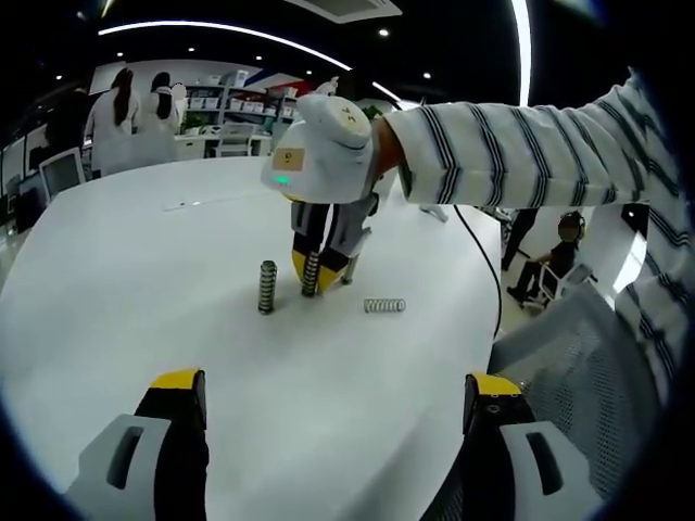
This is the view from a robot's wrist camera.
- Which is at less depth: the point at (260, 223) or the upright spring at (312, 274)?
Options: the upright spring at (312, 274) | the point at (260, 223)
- the upright spring at (312, 274)
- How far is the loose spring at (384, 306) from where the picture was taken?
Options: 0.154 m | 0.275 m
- 0.275 m
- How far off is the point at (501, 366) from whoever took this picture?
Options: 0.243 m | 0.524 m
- 0.243 m
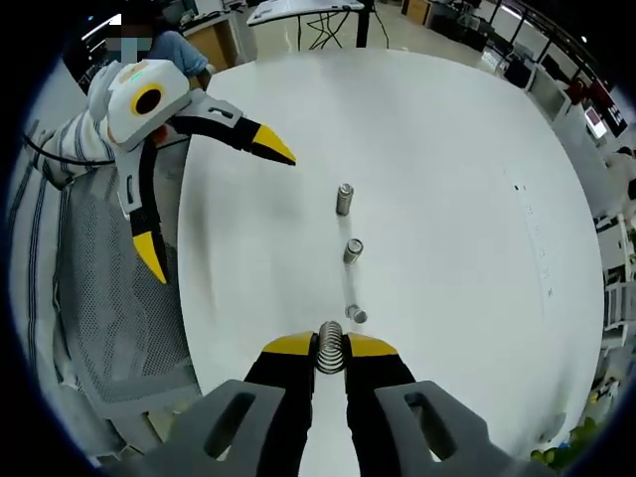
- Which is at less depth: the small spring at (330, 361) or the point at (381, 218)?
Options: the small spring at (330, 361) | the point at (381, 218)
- the small spring at (330, 361)
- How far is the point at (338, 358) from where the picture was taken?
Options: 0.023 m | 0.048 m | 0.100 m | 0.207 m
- 0.100 m
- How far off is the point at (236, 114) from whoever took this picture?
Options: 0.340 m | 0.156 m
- 0.156 m
